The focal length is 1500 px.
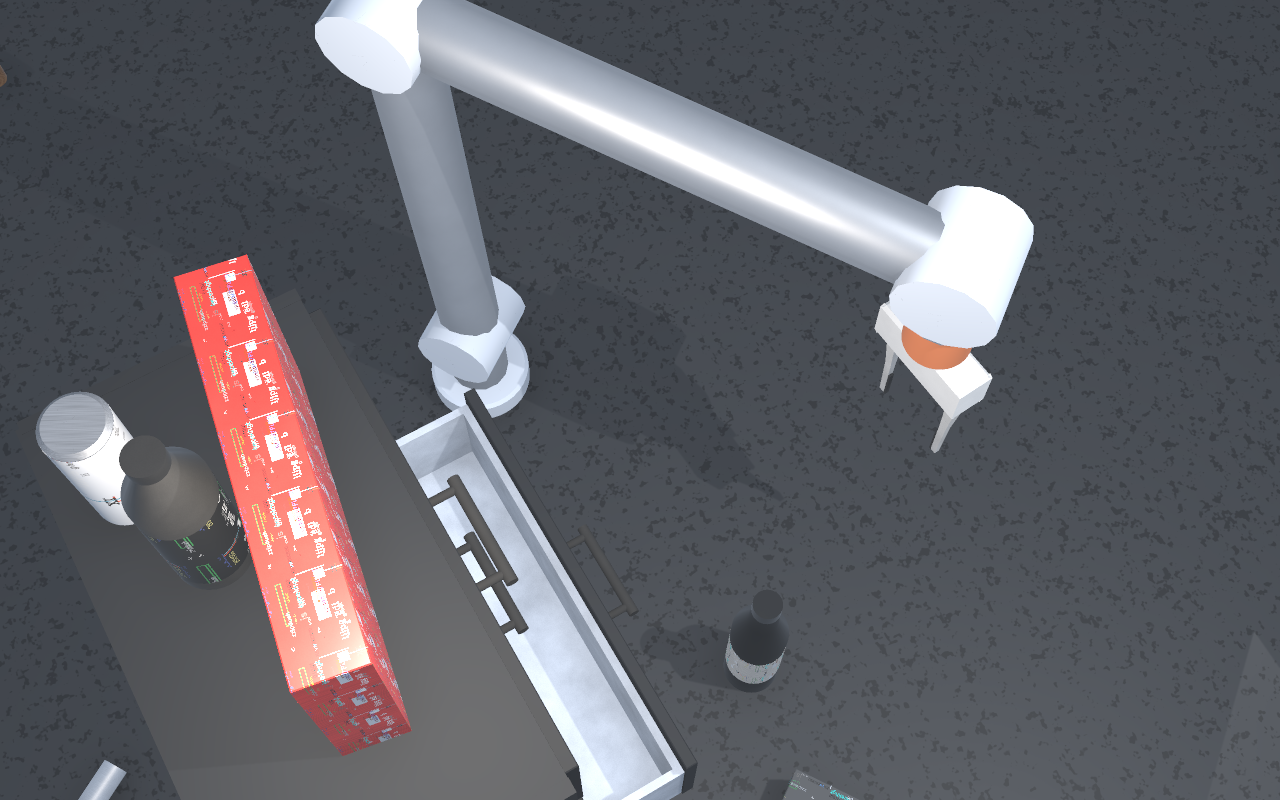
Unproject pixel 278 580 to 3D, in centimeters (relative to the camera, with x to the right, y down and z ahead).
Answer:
(-22.5, 11.2, 93.3)

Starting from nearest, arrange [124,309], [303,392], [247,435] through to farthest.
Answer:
[247,435], [303,392], [124,309]

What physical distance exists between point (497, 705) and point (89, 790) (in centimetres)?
71.8

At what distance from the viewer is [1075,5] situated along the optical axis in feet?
6.787

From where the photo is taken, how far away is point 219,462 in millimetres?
1166

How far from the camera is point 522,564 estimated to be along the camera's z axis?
5.125ft

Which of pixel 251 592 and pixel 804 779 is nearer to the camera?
pixel 251 592

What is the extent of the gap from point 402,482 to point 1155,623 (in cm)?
95.6

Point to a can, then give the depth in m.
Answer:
[87, 449], 1.025 m

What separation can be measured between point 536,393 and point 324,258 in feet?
1.085

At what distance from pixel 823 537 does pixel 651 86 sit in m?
0.712

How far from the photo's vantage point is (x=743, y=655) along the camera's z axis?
5.062 ft

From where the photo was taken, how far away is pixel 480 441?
4.969 ft

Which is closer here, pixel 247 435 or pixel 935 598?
pixel 247 435

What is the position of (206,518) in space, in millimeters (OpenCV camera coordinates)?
(-296, 81, 1024)

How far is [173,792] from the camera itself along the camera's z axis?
1.611 m

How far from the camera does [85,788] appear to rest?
1.612m

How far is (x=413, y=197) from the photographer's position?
1.412 meters
